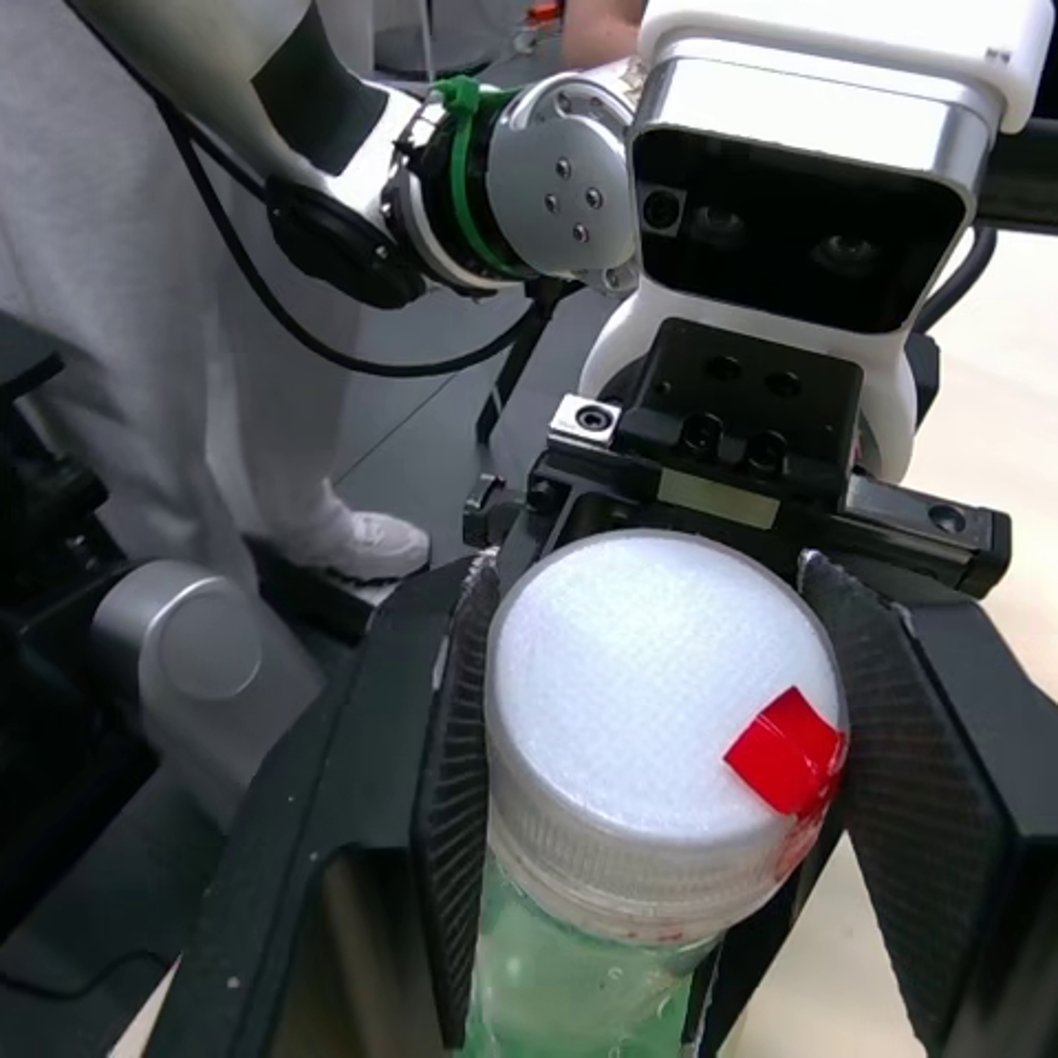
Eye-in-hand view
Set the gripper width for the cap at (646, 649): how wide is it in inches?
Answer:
1.3 inches
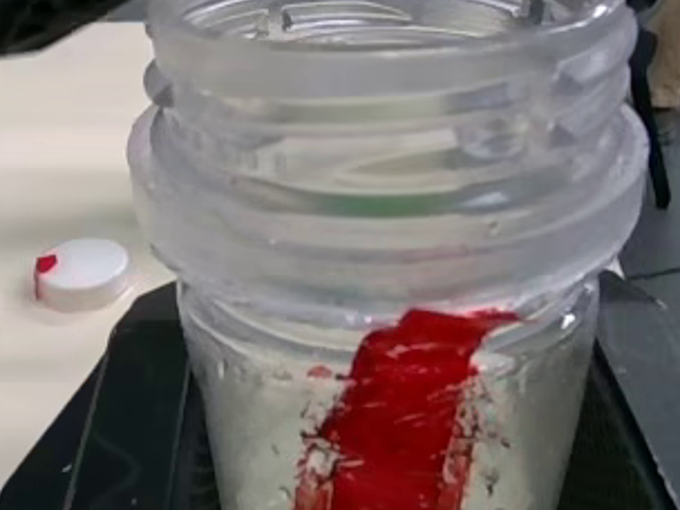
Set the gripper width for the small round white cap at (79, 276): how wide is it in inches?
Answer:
1.5 inches
